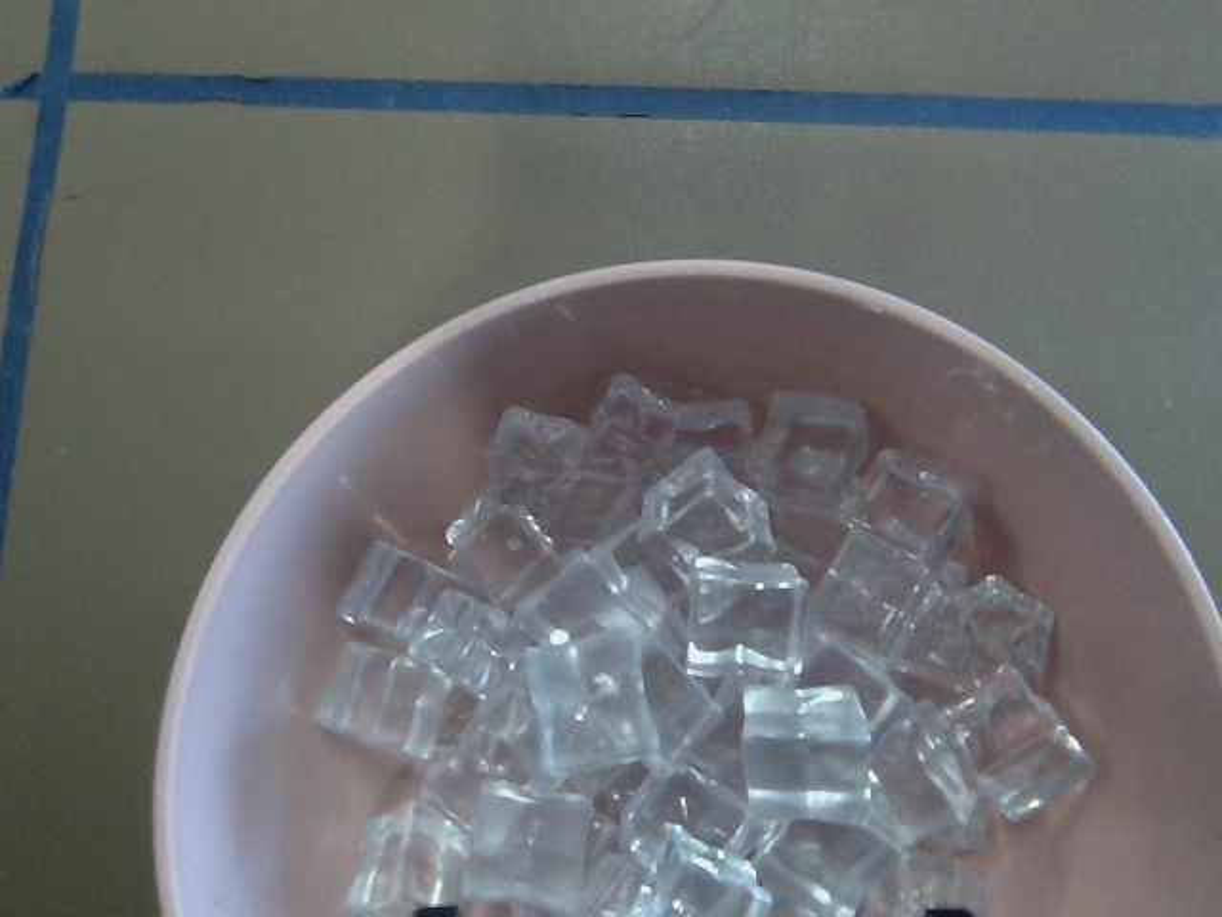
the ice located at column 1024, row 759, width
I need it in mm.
around 24 mm
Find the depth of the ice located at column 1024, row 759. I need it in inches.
around 7.8 in
